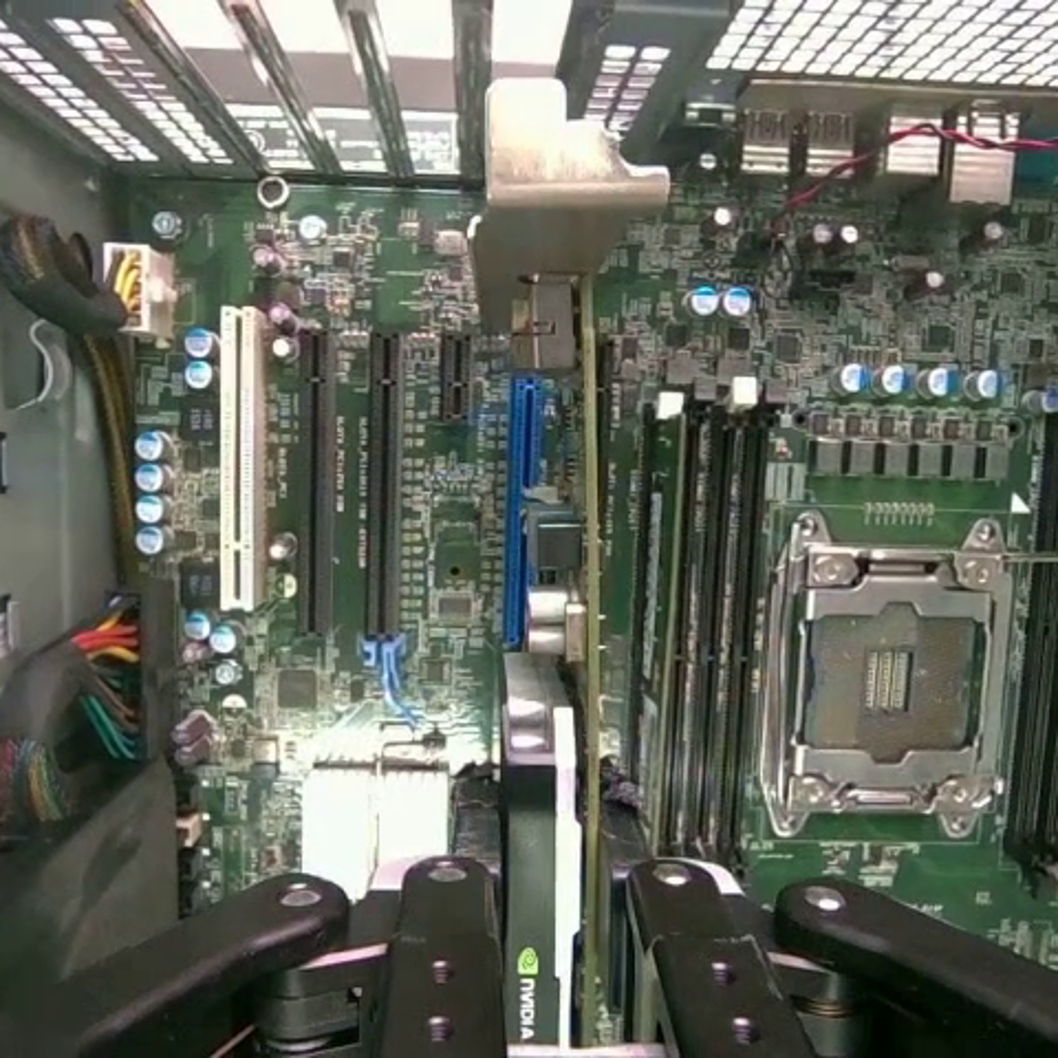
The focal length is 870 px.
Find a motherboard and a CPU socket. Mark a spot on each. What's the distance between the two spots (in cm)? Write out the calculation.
Motherboard: at (878, 397), depth ≈ 26.0 cm
CPU socket: at (887, 638), depth ≈ 26.6 cm
Gap in the image plane ≈ 7.3 cm
Depth gap = 26.6 − 26.0 = 0.6 cm
Straight-line distance = √(gap in the image plane² + depth gap²) = √(7.3² + 0.6²) = 7.3 cm
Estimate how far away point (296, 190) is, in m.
0.25
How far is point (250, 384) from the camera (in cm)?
24.2
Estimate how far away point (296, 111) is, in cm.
20.0
